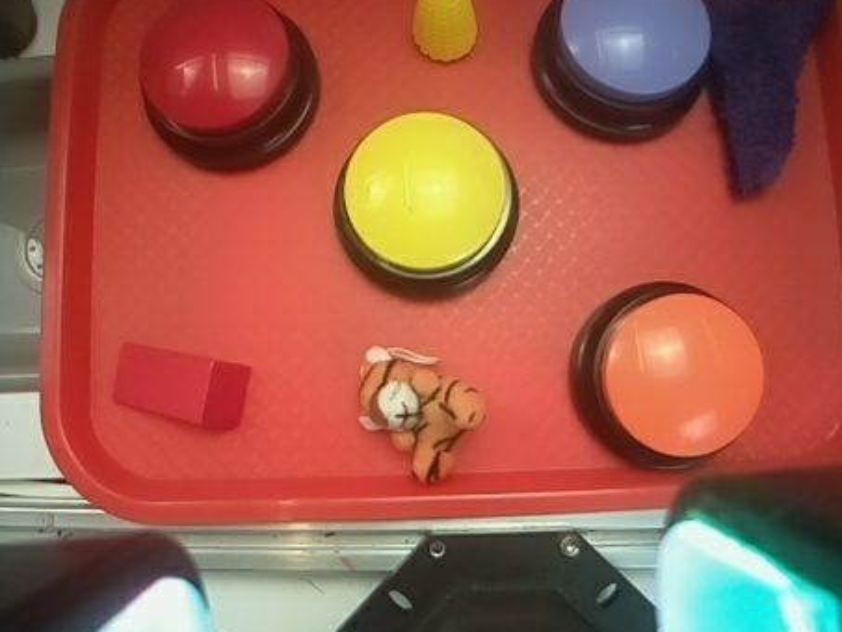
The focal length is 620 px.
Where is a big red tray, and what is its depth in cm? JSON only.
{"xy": [255, 270], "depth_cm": 30.4}
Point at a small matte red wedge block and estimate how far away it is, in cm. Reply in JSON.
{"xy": [181, 385], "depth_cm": 28.2}
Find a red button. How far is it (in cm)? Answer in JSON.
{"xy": [220, 65], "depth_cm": 27.9}
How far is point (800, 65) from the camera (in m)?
0.31
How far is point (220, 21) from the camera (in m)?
0.28
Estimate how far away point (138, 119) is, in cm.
31.1
